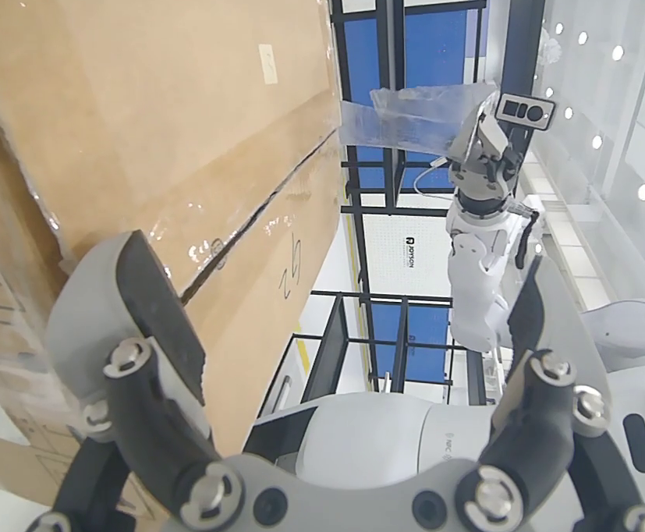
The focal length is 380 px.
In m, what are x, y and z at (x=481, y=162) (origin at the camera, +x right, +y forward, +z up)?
(0.172, 0.387, 0.112)

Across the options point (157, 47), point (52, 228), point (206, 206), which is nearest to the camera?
point (52, 228)

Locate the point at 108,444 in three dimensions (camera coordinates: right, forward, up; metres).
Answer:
(-0.044, 0.080, -0.036)

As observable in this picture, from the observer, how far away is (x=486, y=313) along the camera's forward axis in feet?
2.01

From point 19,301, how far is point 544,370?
4.77 inches

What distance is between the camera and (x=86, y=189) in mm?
105

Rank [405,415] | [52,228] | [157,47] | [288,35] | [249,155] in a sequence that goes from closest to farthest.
[52,228] → [157,47] → [249,155] → [288,35] → [405,415]

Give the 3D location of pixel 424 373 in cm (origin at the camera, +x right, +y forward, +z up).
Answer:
(107.2, 391.2, -112.6)

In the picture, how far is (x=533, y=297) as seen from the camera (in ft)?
0.32

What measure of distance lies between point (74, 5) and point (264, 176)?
0.13m

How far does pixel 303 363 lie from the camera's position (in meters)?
2.70

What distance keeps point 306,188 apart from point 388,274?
12.050 feet

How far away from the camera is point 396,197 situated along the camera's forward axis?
1.14 metres

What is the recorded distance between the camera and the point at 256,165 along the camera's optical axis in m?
0.21

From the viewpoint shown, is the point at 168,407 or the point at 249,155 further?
the point at 249,155

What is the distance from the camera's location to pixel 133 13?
0.12m

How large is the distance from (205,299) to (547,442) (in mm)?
142

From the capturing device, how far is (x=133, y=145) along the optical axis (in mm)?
121

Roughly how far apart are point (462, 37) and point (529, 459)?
3.16 meters

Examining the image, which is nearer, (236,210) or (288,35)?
(236,210)

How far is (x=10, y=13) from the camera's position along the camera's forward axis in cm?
8.0

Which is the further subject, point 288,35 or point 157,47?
point 288,35

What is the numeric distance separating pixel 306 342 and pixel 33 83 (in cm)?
266.8
